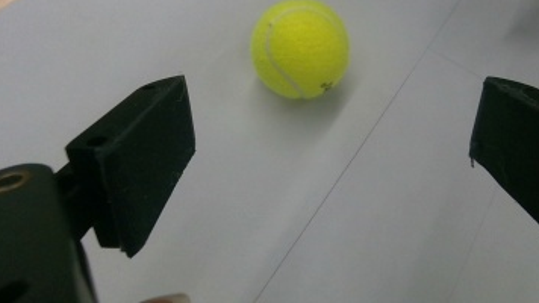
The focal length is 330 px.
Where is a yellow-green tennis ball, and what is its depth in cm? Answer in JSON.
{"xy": [299, 37], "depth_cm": 19.2}
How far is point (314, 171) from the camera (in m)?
0.218
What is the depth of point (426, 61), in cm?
27.1
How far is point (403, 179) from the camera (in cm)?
22.1
